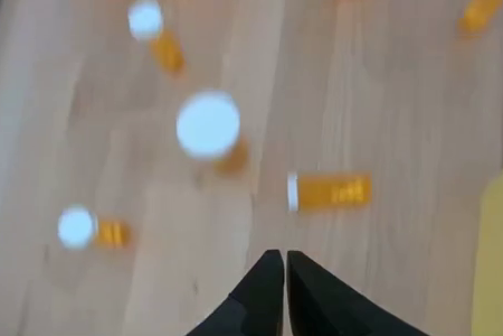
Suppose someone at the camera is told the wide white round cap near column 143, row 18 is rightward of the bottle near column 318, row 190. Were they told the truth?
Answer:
no
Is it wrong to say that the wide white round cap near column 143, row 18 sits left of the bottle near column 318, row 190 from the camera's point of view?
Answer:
no
